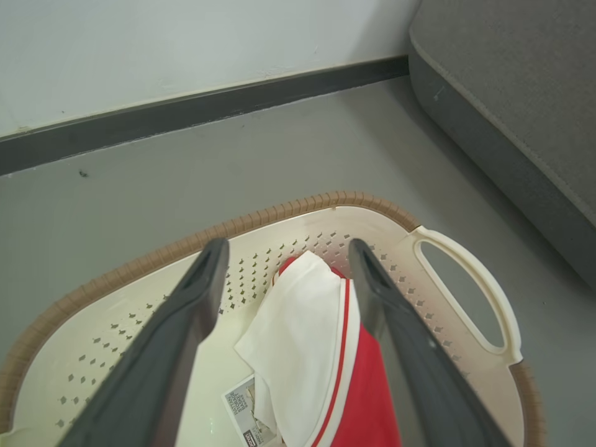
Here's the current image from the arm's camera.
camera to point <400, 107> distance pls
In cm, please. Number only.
53.9

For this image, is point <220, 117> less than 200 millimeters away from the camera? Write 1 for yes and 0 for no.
0

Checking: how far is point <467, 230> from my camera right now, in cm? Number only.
44.3

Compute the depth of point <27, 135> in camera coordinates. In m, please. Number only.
0.304

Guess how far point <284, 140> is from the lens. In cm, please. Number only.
44.1

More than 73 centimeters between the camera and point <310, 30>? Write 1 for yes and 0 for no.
0

